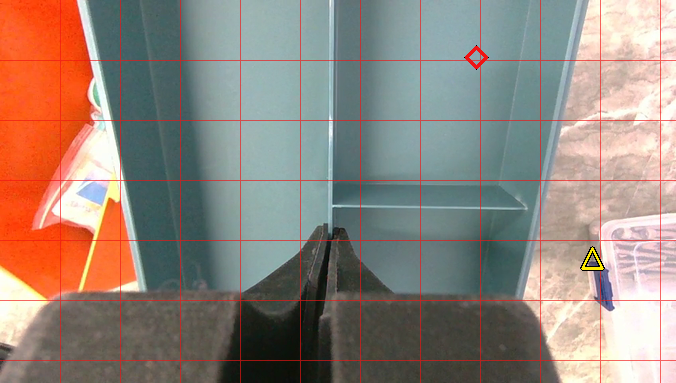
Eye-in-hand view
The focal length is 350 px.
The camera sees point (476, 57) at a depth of 13.7 centimetres.
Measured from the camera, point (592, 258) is 25.4 centimetres away.
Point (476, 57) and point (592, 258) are 20.5 centimetres apart.
